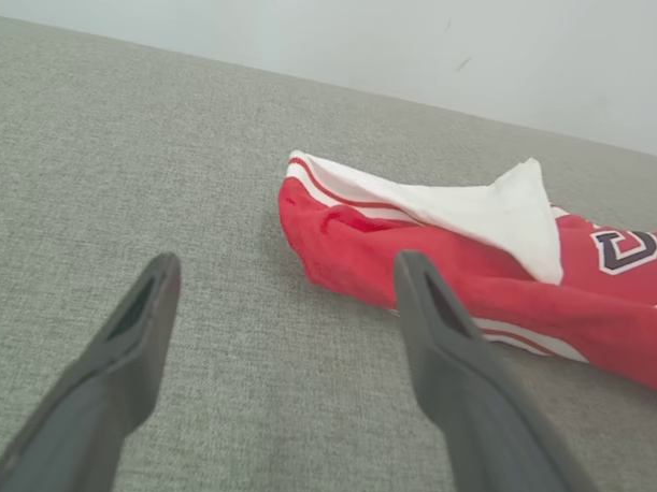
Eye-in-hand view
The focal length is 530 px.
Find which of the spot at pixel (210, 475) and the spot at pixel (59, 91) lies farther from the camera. The spot at pixel (59, 91)
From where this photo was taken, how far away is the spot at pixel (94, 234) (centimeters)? 20.5 cm
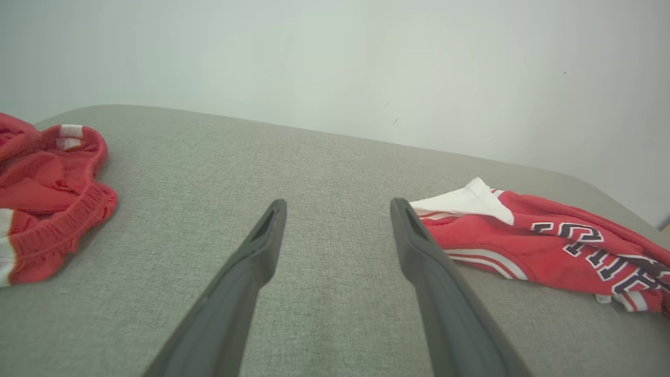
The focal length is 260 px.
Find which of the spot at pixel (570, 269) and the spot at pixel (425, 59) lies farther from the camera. The spot at pixel (425, 59)
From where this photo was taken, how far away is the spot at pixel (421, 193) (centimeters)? 32.1 cm
